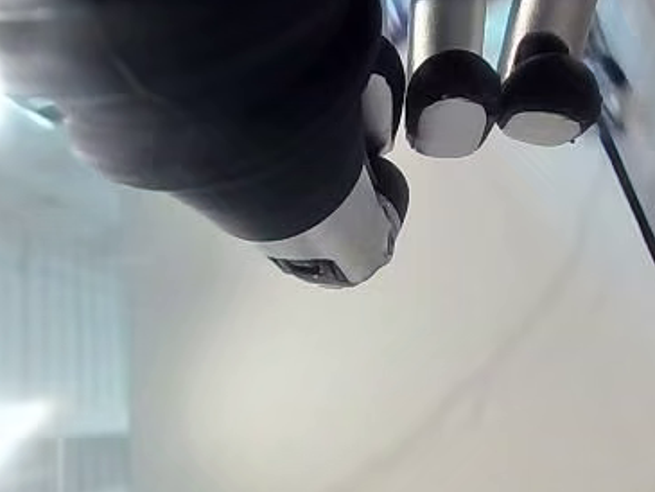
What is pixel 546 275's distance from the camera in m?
1.205

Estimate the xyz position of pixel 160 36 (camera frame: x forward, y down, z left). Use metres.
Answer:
(0.050, -0.019, 0.015)

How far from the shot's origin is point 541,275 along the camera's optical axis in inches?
47.61

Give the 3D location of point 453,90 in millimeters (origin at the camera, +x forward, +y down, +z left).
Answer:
(118, -35, -28)

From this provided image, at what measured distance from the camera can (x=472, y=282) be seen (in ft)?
4.100

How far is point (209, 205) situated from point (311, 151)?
0.015 m

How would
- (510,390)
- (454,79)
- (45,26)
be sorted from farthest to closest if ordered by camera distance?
(510,390), (454,79), (45,26)

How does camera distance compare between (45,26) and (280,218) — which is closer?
(45,26)

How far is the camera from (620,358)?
1115 mm

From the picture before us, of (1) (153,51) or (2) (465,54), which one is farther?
(2) (465,54)

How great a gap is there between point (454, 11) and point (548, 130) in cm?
3.7

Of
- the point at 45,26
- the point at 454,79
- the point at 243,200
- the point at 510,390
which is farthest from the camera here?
the point at 510,390

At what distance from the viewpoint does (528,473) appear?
1095mm

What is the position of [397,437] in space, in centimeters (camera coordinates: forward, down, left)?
(119.9, 40.9, -15.3)

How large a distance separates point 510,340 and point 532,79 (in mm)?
1149

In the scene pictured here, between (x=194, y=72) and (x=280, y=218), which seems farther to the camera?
(x=280, y=218)

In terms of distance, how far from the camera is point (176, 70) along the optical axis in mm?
53

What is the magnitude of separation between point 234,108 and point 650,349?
50.03 inches

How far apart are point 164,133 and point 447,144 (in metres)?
0.090

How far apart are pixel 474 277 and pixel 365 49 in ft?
4.062

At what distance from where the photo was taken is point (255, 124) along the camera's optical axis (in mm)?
61

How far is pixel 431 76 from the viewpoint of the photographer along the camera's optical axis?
120 mm

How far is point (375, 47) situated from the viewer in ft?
0.223
